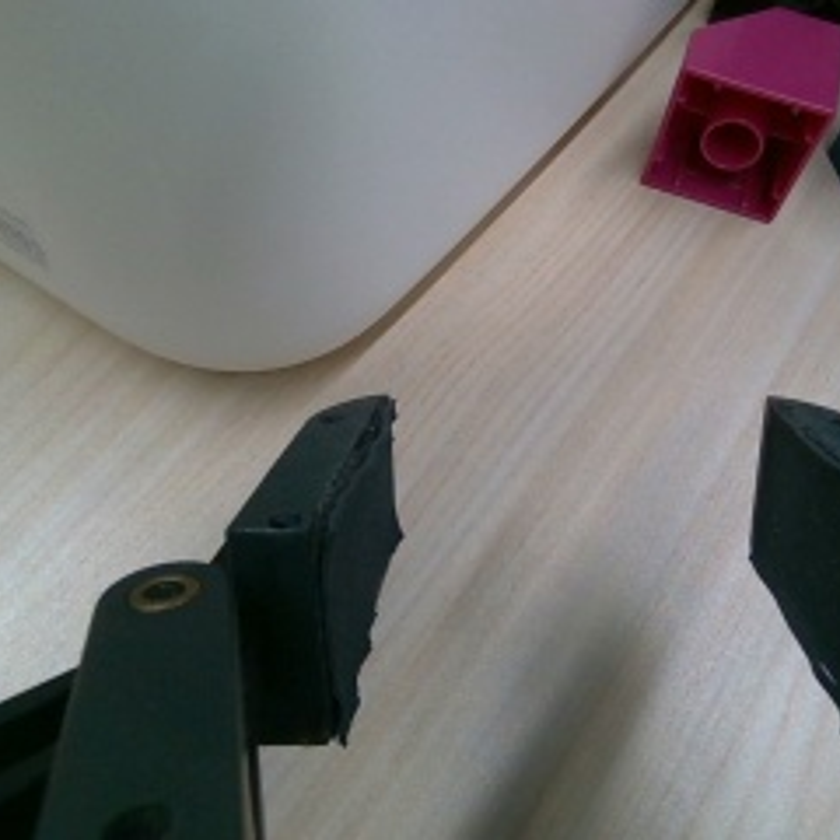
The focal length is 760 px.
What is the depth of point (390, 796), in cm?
11.2
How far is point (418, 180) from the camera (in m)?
0.117
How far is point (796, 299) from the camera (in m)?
0.165
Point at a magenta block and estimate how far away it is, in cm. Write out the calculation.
Pixel: (754, 99)
Edge pixels: (678, 83), (824, 132)
Span in pixels = √((824 - 678)² + (132 - 83)²) = 154 px
Physical span ≈ 3.1 cm
Depth = focal length × physical span / span in pixels = 760 × 3.1 / 154 = 15.3 cm
